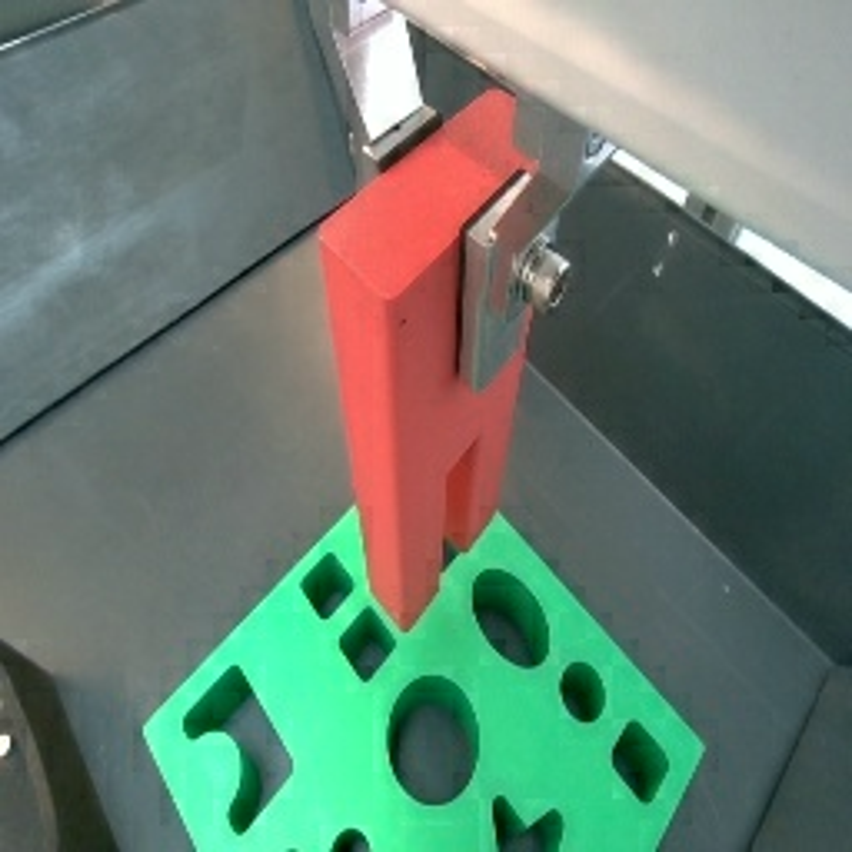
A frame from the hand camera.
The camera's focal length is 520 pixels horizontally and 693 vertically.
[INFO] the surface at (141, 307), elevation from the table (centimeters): 1.7
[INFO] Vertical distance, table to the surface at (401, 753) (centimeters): 0.0
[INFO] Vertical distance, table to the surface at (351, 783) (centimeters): 5.0
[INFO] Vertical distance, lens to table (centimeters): 37.1
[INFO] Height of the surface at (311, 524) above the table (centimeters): 0.0
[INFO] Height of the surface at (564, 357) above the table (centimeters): 2.3
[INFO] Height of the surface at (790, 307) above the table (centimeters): 14.2
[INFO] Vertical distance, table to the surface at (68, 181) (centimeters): 9.2
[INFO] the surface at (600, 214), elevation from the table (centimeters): 11.9
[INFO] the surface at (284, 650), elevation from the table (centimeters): 5.0
